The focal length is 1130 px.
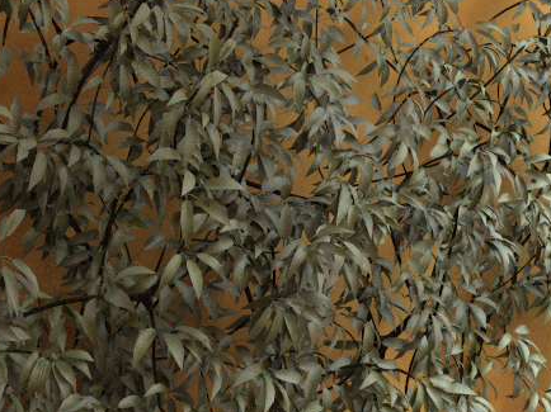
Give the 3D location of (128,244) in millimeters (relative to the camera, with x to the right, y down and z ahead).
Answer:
(-334, 85, 2598)

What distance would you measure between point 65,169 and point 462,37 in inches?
37.1

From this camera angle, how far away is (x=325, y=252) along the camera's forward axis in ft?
7.42

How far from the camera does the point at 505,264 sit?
9.20 feet

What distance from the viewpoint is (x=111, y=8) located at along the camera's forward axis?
2219mm

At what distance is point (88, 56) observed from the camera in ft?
8.26

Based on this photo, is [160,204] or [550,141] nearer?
[160,204]

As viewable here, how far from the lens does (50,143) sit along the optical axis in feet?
6.98

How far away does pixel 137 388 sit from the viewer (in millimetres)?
2447

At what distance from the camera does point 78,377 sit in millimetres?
2540

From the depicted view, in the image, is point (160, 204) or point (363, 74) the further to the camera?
point (363, 74)

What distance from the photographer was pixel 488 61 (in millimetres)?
3260

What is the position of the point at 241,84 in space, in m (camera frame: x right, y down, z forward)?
(-0.07, -0.25, 2.30)

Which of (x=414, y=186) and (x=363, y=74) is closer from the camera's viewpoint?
(x=414, y=186)

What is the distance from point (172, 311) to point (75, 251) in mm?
263

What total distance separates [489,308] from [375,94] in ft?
2.50

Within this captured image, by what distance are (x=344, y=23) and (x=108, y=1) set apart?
2.74ft

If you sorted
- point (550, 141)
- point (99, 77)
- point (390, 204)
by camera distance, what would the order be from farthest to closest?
point (550, 141) > point (390, 204) > point (99, 77)

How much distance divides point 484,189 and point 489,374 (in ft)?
3.04

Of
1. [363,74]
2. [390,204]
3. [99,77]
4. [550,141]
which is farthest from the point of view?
[550,141]

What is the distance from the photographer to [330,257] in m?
2.26

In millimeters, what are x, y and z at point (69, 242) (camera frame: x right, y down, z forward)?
(-420, 73, 2328)

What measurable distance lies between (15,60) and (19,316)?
2.25 ft
